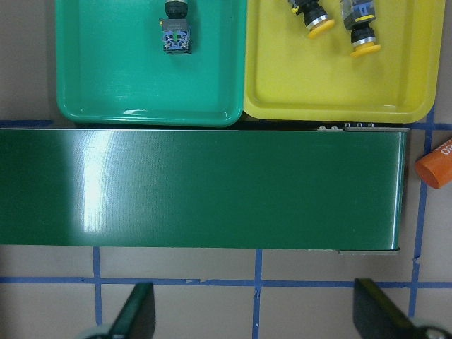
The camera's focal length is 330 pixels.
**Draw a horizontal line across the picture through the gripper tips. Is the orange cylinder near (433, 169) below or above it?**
above

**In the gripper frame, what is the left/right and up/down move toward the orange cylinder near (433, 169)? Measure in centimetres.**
right: 26.9 cm and up: 2.6 cm

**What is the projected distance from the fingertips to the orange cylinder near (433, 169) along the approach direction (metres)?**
0.292 m

